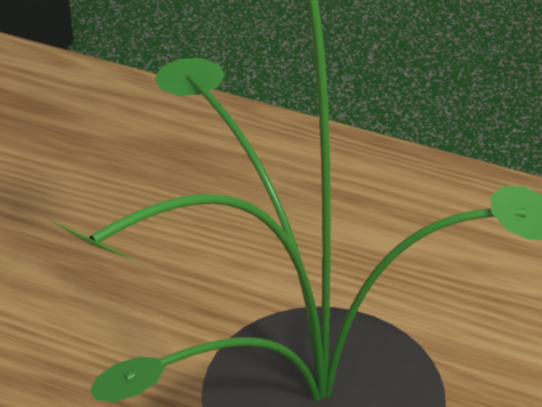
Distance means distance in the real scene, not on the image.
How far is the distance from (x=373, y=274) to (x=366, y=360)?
9.3 centimetres

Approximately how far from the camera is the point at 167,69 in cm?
66.7

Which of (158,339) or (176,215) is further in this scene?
(176,215)

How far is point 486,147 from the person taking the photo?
196.6cm

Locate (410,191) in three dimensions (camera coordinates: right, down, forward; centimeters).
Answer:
(10.1, -0.9, 96.3)

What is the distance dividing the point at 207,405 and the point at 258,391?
28mm

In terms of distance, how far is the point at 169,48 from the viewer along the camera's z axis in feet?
7.069

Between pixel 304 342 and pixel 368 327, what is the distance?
3.6cm

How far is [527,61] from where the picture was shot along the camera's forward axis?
213.4 cm

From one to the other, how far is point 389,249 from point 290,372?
25.0 centimetres

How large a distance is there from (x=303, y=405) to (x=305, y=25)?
1593mm

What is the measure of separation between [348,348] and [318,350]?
0.187 ft

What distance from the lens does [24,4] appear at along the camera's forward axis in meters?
1.985

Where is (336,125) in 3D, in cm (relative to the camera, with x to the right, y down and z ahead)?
(5.1, -6.0, 102.2)

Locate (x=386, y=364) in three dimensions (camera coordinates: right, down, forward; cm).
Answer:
(6.0, 8.3, 68.8)

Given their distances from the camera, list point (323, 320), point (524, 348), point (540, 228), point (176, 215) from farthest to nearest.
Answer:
point (176, 215) → point (524, 348) → point (323, 320) → point (540, 228)

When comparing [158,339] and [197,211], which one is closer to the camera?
[158,339]

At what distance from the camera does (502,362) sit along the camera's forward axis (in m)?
0.839

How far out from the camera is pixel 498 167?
0.984 metres

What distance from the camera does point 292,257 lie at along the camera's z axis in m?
0.583

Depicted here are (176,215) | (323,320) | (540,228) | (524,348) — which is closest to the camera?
(540,228)

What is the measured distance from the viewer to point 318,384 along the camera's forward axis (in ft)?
2.178

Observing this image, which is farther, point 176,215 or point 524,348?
point 176,215
